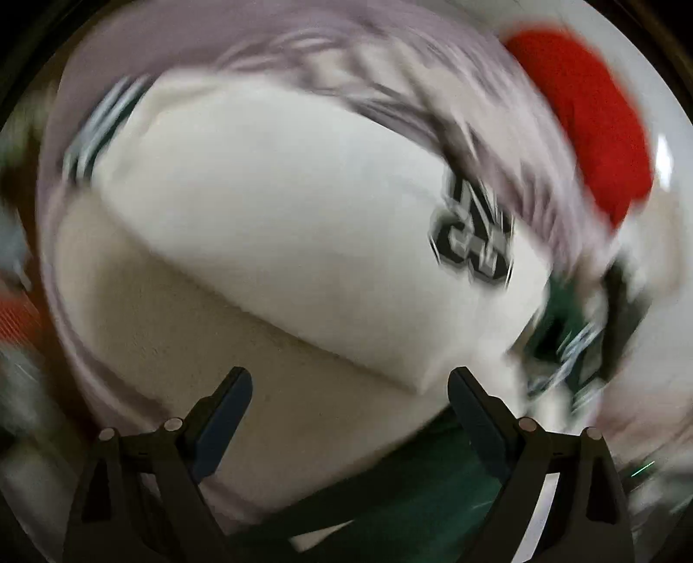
Which one's nearer, the surface at x=399, y=203 or the surface at x=293, y=311?
A: the surface at x=293, y=311 B: the surface at x=399, y=203
A
distance the surface at x=409, y=376 and the surface at x=177, y=141
A: 43.0 cm B: 80.7 cm C: 22.9 cm D: 12.2 cm
C
How far does the camera sit from the surface at x=177, y=141?
A: 12.6 cm B: 25.0 cm C: 49.4 cm
A
depth of the surface at x=409, y=376
A: 10.8 cm B: 18.1 cm C: 30.5 cm D: 6.4 cm
B
Can you tell how far the surface at x=315, y=267 is from the camera?
A: 34.5 cm B: 15.9 cm
B
Range to the surface at x=309, y=337?
A: 7.2 cm B: 15.7 cm C: 34.2 cm D: 3.3 cm
B
